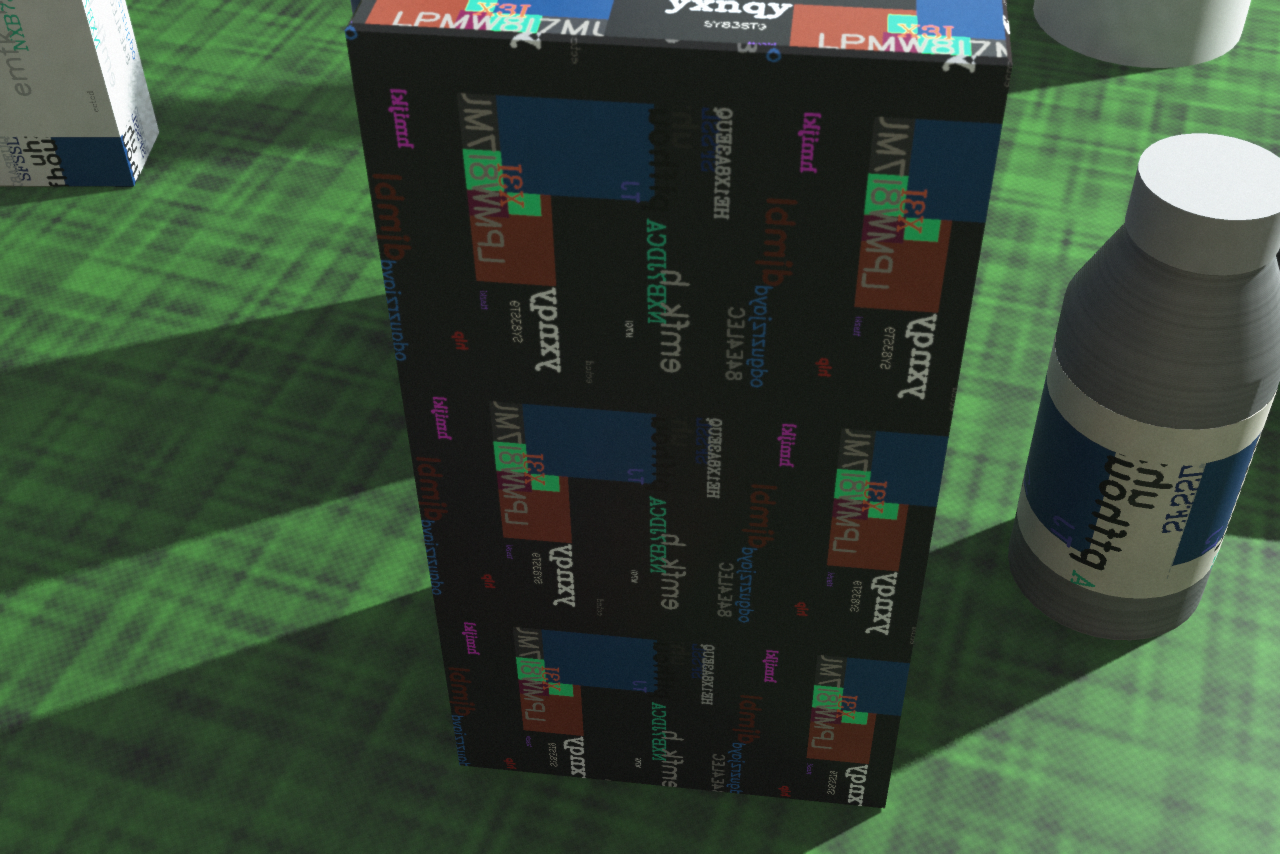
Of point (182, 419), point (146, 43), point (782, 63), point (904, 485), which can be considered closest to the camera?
point (782, 63)

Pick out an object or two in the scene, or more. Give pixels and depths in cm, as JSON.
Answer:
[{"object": "bottle", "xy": [1155, 394], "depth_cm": 31.1}]

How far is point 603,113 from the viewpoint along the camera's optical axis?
22.0 centimetres

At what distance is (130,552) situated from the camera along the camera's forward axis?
0.385 metres

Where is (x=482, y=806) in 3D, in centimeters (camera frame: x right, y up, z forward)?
(-3.4, -8.1, 33.0)

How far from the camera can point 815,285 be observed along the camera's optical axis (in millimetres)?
236

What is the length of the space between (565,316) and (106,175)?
30.7 centimetres

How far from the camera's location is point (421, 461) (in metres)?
0.273

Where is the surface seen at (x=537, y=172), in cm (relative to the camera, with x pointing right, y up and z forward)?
(-1.5, 3.8, 22.8)

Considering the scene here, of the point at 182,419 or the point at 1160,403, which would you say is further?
the point at 182,419

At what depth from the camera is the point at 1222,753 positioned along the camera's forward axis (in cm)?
33.8

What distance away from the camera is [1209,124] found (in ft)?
1.717

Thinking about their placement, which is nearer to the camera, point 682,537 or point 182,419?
point 682,537

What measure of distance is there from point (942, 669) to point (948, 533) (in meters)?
0.043

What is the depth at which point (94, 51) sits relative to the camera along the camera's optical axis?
0.469 meters

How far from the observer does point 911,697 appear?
1.147 feet

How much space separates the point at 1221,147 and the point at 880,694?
0.128 meters

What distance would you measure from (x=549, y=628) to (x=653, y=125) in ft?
0.382
